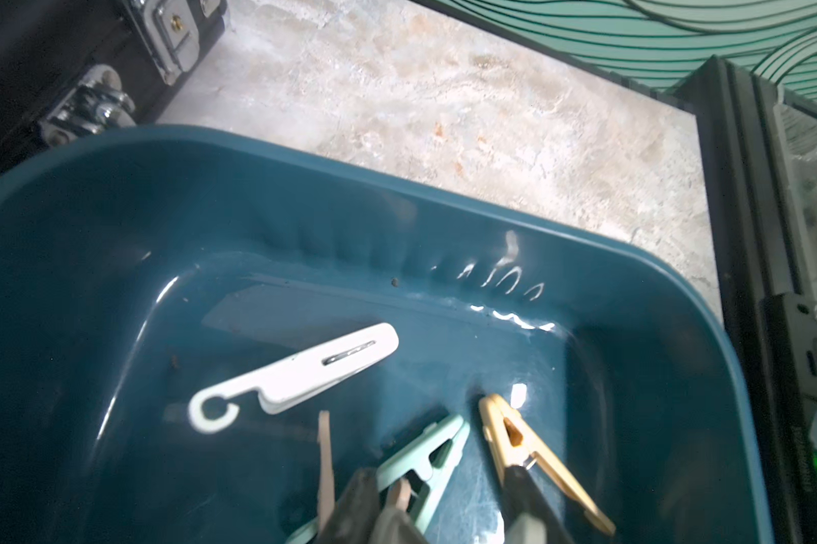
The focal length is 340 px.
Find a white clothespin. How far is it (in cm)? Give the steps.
Position in the image: (286, 382)
Opposite edges: (285, 358), (302, 401)
Size in the image = √((302 − 285)² + (401 − 358)²) = 46 px
Actual size ≈ 1.8 cm
Depth = focal length × actual size / size in the image = 340 × 1.8 / 46 = 13.3 cm
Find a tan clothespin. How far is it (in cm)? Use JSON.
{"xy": [517, 444], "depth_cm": 15.4}
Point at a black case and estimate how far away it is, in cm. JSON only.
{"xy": [38, 24], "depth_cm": 11.3}
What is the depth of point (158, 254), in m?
0.132
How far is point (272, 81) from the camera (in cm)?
19.8
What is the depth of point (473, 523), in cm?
15.2
